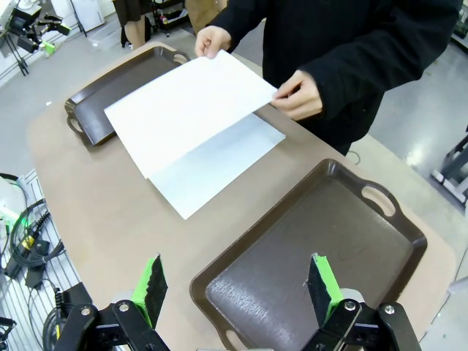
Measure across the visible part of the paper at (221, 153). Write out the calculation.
True span ~ 28.1 cm
Opposite edges: (166, 199), (263, 120)
Span in pixels = sqrt((263 - 166)**2 + (199 - 120)**2) = 125 px
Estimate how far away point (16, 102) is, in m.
2.256
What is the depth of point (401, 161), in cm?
146.7
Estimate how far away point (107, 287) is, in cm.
44.6
